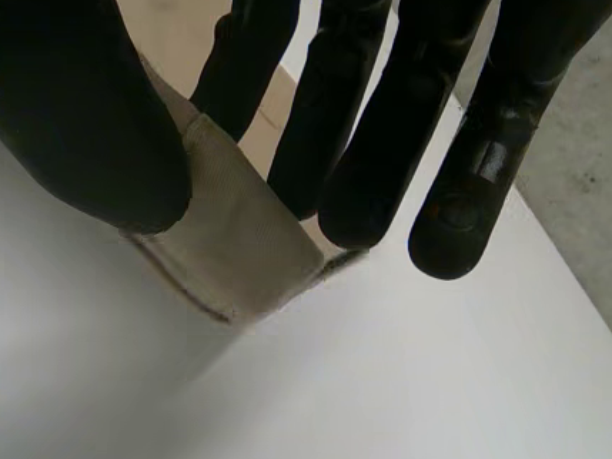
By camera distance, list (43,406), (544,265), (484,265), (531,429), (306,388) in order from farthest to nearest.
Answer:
(544,265), (484,265), (531,429), (306,388), (43,406)

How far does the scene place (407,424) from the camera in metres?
0.376

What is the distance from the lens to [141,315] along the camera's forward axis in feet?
0.965

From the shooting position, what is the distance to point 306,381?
34.1cm

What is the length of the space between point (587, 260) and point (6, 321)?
0.657 meters

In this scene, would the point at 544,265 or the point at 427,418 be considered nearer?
the point at 427,418

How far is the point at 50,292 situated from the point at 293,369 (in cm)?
14.8

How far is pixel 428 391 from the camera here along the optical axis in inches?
16.06

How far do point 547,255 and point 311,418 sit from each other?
466 mm

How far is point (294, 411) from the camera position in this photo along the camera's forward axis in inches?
12.75

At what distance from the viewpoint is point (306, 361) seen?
0.349 m

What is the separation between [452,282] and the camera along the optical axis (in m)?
0.512

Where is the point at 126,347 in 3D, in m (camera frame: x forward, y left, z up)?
(0.280, 0.092, -0.060)

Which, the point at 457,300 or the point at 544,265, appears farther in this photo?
the point at 544,265

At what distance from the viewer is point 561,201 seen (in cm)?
70.8

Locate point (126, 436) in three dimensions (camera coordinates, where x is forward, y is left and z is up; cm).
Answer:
(25.6, 8.5, -9.8)

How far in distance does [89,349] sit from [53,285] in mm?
37

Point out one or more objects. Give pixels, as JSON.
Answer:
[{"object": "shorts", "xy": [243, 245]}]
